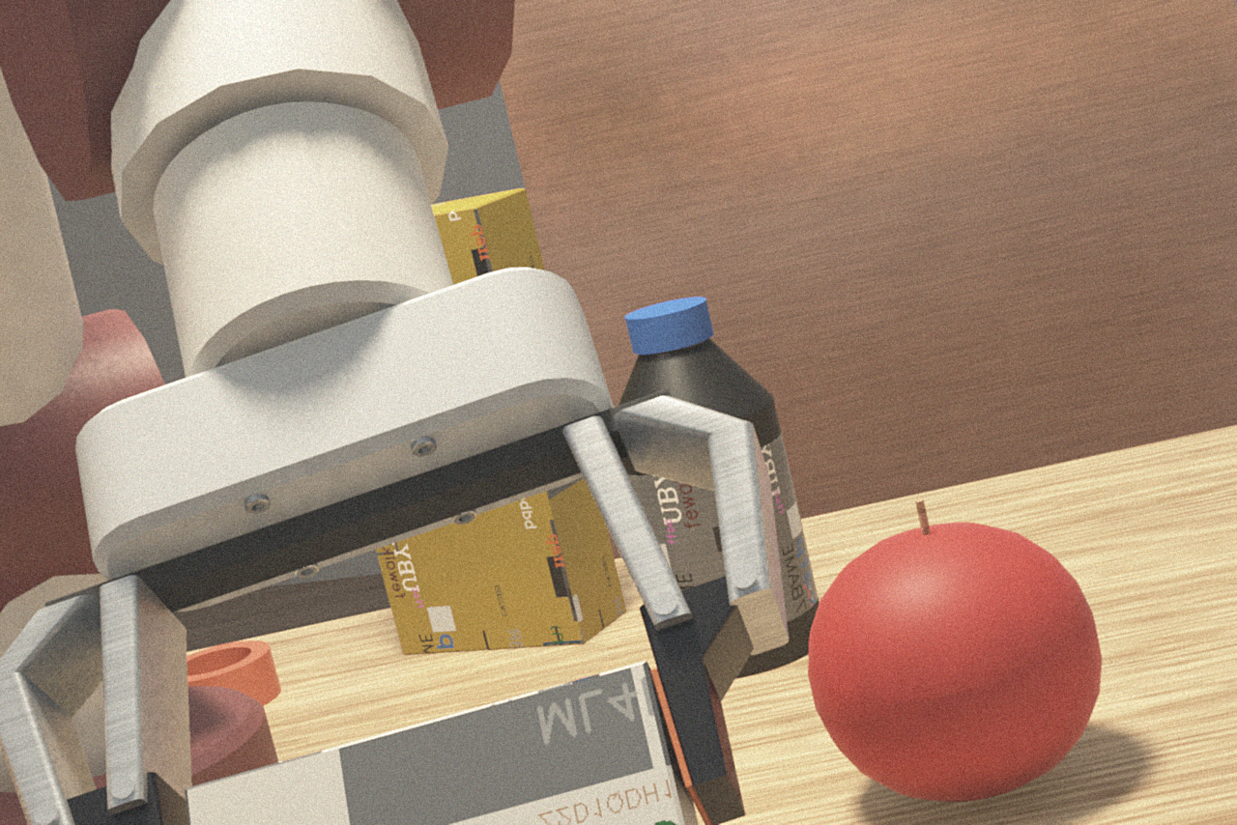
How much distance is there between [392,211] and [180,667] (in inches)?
3.97

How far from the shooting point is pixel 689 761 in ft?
1.296

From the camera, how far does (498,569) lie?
0.902 meters

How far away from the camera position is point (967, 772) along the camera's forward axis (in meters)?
0.623

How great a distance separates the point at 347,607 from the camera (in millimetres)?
4260

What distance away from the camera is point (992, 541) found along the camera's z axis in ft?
2.091

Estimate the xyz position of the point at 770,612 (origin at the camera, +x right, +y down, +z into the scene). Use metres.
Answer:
(0.028, 0.037, 0.415)

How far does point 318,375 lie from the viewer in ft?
1.444

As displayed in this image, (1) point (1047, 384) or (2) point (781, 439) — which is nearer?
(2) point (781, 439)

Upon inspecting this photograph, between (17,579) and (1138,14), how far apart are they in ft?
4.453

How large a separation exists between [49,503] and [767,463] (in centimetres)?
24.9

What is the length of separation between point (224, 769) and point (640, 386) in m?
0.197

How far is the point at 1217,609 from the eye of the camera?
0.763m

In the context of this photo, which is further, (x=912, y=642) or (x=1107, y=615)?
(x=1107, y=615)

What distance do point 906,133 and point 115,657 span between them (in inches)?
60.23

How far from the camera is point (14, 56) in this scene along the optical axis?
20.91 inches

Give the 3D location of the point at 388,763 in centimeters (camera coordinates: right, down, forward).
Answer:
(-4.1, 6.3, 40.4)

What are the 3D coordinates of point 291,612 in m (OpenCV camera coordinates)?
(-0.624, 0.383, 4.316)

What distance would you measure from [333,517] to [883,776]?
0.820 ft

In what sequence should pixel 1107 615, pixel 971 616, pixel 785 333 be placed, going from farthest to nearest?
pixel 785 333 → pixel 1107 615 → pixel 971 616

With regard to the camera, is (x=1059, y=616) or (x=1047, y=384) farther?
(x=1047, y=384)

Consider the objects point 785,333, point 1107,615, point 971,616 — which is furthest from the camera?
point 785,333

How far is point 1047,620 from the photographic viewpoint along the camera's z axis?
621mm
